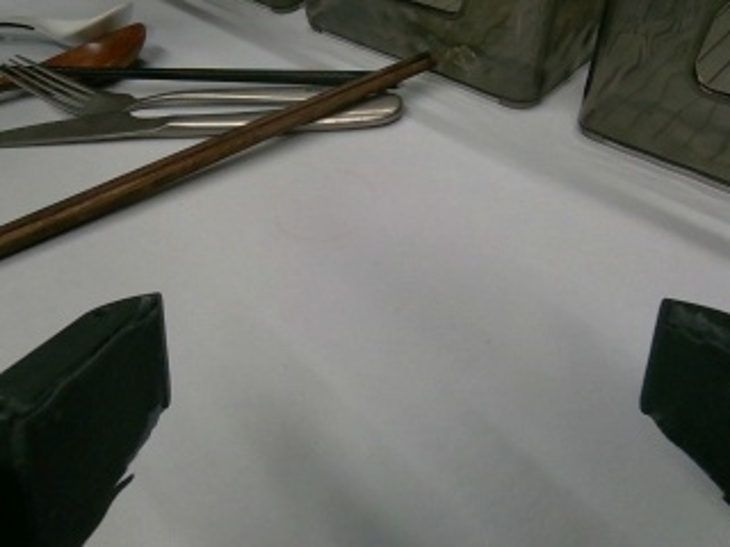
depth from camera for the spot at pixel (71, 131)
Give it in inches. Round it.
9 in

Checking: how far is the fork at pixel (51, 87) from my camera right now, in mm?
264 mm

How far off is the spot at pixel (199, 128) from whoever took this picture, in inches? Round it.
9 in

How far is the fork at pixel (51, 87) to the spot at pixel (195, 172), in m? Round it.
0.13 m

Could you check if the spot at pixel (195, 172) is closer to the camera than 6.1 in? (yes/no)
no

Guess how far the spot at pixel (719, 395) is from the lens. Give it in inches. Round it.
3 in

